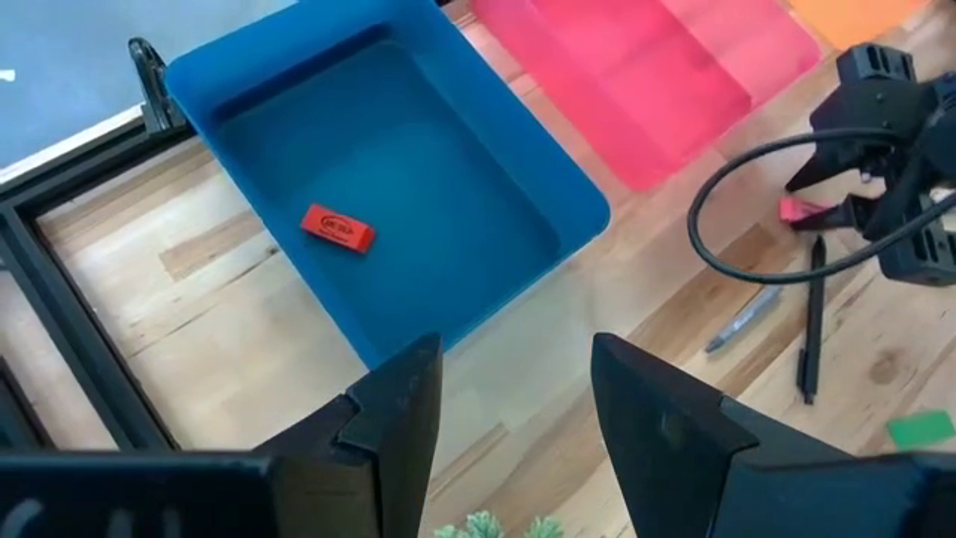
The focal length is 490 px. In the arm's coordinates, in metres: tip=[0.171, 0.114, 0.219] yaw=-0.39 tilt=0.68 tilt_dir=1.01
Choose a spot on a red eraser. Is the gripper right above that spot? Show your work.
Red eraser: pixel (339, 229)
Spot straight below the gripper: (452, 408)
Error right in the image: about -0.083 m
Error up in the image: about 0.124 m
Image right, in the arm's axes = (cos(yaw), sin(yaw)) = (cos(-0.39), sin(-0.39)) = (0.925, -0.380)
Image up, in the arm's axes = (-sin(yaw), cos(yaw)) = (0.380, 0.925)
Move = error right * image right + error up * image up = -0.083 * (0.925, -0.380) + 0.124 * (0.380, 0.925) = (-0.030, 0.146) m
Goal = tip + move = (0.171, 0.114) + (-0.030, 0.146) = (0.141, 0.260) m
Length of the move = sqrt((-0.030)^2 + 0.146^2) = 0.149 m
Lined up (within 0.02 m)? 0.149 >= 0.02, so no
